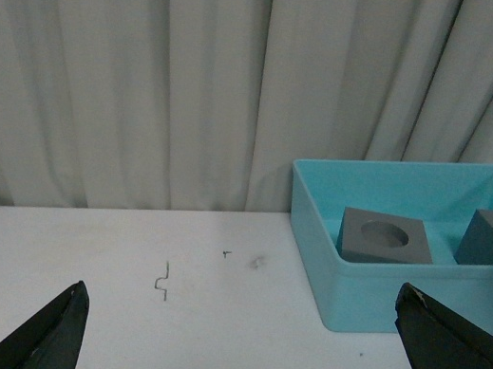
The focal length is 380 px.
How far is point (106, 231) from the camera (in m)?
0.562
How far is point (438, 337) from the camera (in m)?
0.084
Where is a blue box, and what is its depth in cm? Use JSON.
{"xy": [355, 294], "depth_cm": 37.4}
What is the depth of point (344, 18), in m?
0.434
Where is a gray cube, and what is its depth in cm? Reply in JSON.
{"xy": [372, 235], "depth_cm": 43.4}
